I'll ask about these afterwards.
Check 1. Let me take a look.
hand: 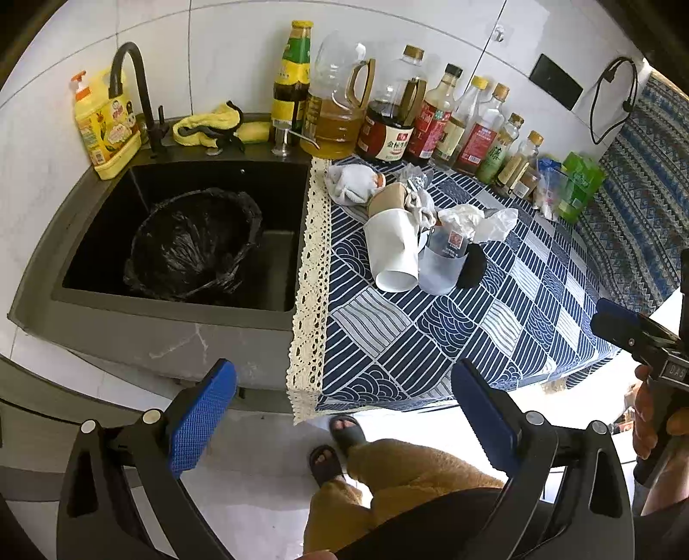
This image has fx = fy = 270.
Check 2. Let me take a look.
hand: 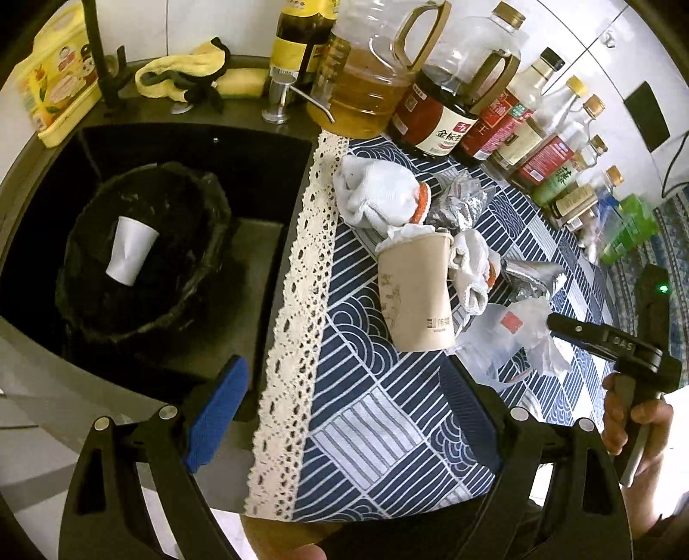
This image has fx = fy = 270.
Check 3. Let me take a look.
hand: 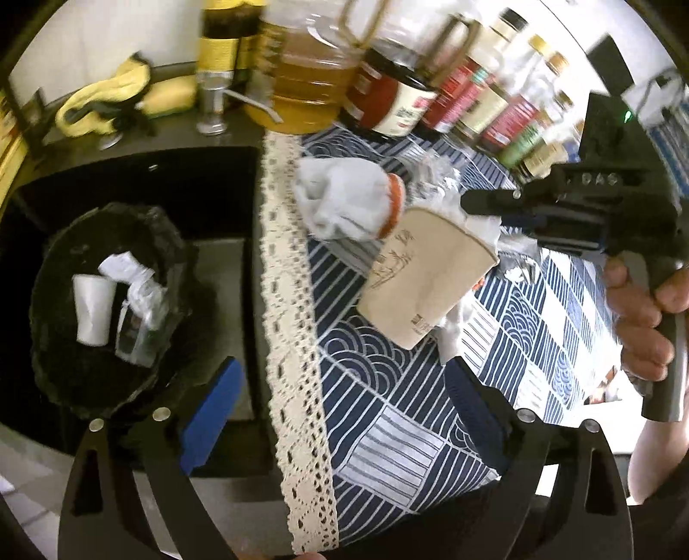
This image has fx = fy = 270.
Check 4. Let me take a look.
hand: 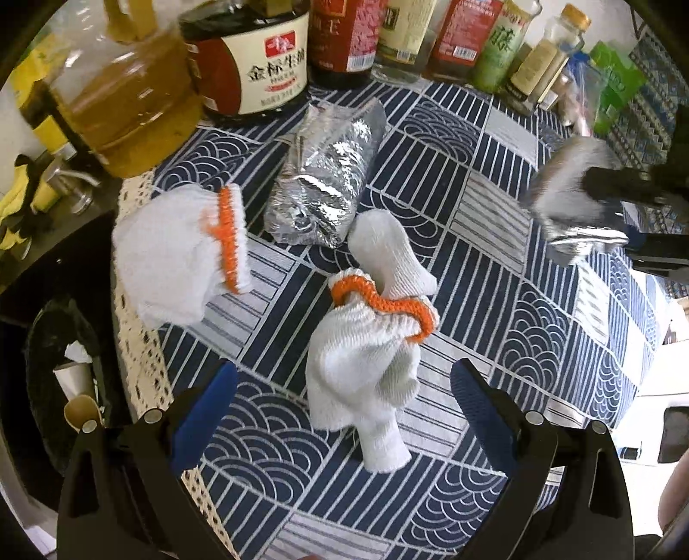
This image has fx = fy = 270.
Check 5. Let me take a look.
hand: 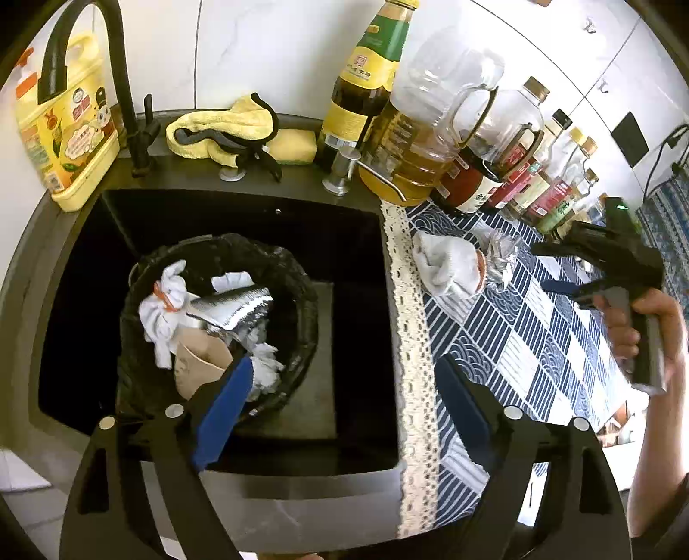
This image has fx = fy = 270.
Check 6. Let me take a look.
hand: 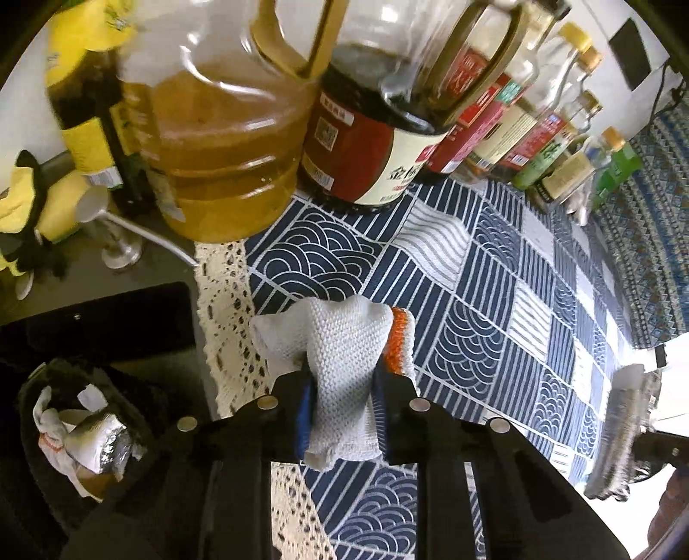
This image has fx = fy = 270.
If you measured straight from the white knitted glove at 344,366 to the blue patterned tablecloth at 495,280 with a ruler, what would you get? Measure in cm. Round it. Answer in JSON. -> {"result_cm": 21}
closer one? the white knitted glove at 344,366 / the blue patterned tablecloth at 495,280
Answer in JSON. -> {"result": "white knitted glove"}
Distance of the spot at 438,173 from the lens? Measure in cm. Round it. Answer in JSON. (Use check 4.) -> {"result_cm": 20}
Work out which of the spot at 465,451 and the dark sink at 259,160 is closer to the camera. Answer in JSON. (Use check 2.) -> {"result": "spot at 465,451"}
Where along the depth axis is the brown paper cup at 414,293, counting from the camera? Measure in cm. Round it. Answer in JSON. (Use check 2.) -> {"result_cm": 20}
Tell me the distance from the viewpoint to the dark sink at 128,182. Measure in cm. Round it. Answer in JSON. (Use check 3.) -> {"result_cm": 22}
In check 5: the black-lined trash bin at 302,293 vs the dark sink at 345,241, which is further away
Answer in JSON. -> {"result": "dark sink"}
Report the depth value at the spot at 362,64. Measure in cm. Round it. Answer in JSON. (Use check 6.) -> {"result_cm": 11}
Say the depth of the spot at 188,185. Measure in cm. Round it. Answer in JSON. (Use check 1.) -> {"result_cm": 46}
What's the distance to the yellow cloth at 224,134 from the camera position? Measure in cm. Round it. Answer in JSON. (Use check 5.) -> {"result_cm": 28}
